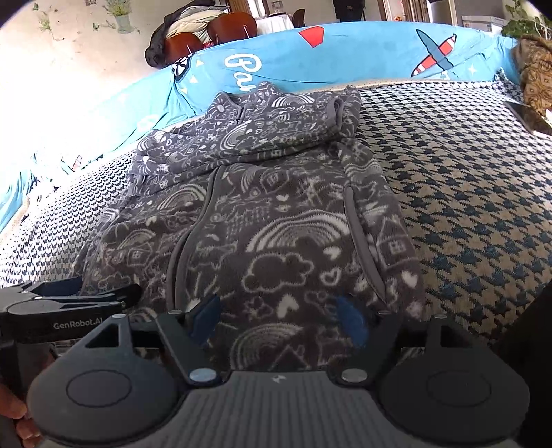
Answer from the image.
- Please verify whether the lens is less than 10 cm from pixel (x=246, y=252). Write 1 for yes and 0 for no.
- 0
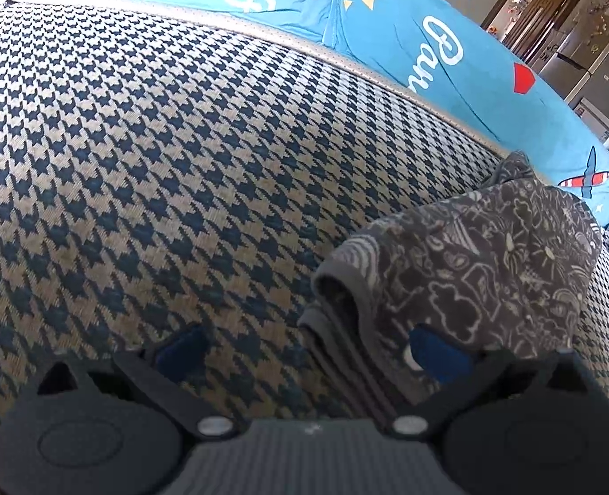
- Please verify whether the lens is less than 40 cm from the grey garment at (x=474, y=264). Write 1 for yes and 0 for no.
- 1
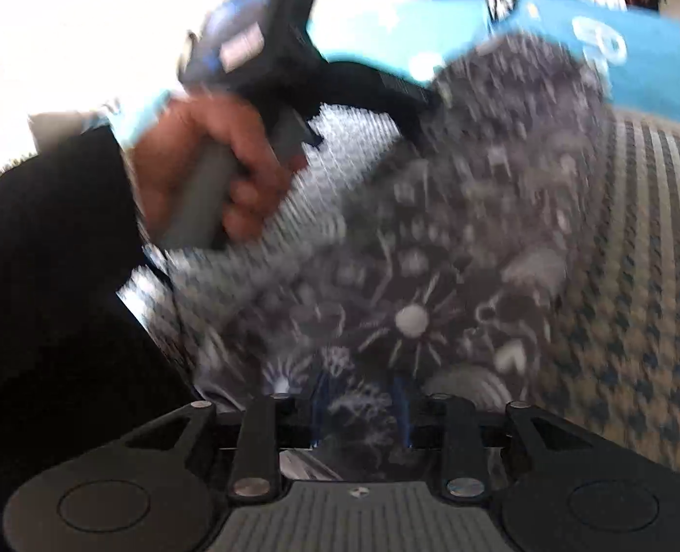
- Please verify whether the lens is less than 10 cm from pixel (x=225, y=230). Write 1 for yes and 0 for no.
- 0
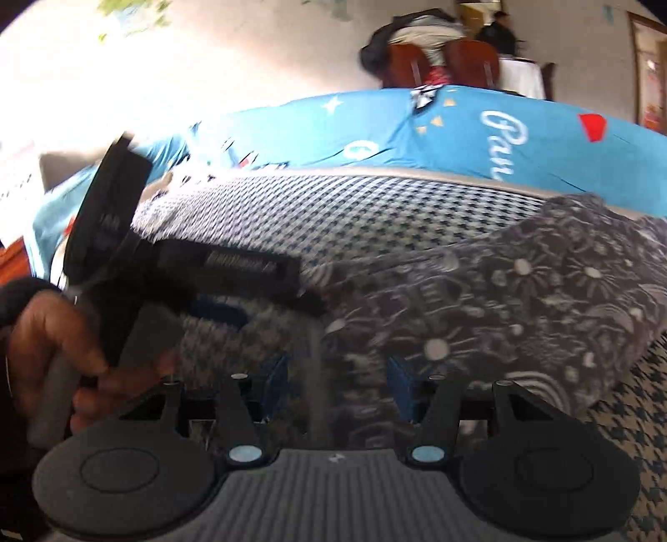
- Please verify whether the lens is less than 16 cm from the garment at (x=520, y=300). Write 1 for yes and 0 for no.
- 0
